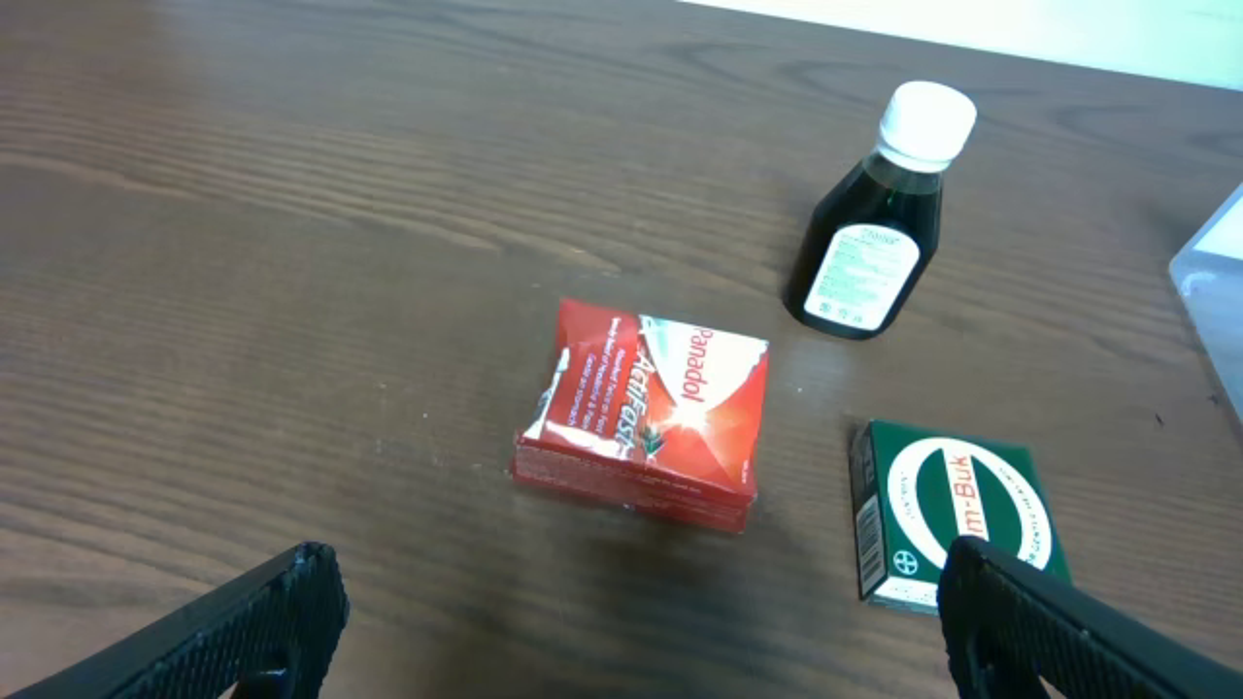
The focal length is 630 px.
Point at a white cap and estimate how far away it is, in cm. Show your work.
Location: (929, 115)
Edges: (905, 166), (945, 86)
Span in the image = √((945 − 905)² + (166 − 86)²) = 89 px
Real span ≈ 3.4 cm
Distance = focal length × real span / span in the image = 630 × 3.4 / 89 = 24.1 cm
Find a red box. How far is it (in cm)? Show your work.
Location: (641, 437)
Edges: (548, 390), (756, 438)
Span in the image = √((756 − 548)² + (438 − 390)²) = 213 px
Real span ≈ 7.5 cm
Distance = focal length × real span / span in the image = 630 × 7.5 / 213 = 22.2 cm
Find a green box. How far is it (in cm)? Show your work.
Location: (942, 486)
Edges: (856, 519), (1046, 506)
Span in the image = √((1046 − 856)² + (519 − 506)²) = 190 px
Real span ≈ 6.4 cm
Distance = focal length × real span / span in the image = 630 × 6.4 / 190 = 21.2 cm
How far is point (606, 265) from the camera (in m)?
0.316
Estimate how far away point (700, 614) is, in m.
0.211
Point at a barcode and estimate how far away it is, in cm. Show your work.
Location: (869, 542)
Edges: (867, 502), (872, 585)
Span in the image = √((872 − 867)² + (585 − 502)²) = 83 px
Real span ≈ 2.8 cm
Distance = focal length × real span / span in the image = 630 × 2.8 / 83 = 21.3 cm
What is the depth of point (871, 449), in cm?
23.5
